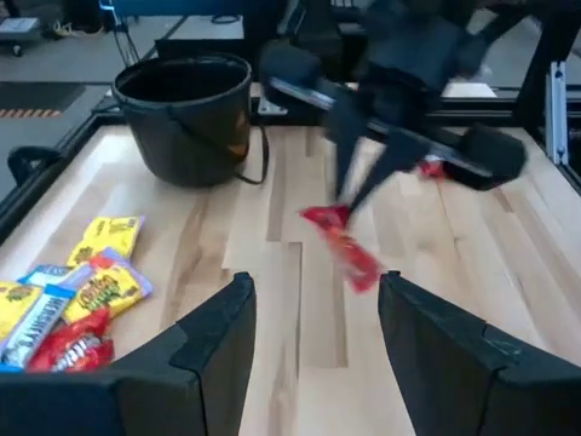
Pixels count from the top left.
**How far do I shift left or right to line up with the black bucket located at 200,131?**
Left: 0.109 m.

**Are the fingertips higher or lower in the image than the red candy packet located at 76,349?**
Higher.

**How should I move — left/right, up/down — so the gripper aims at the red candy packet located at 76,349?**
Left: 0.191 m, down: 0.165 m.

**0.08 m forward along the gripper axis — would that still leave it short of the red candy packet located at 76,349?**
Yes.

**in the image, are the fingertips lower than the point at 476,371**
No.

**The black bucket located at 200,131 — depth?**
Approx. 0.462 m.

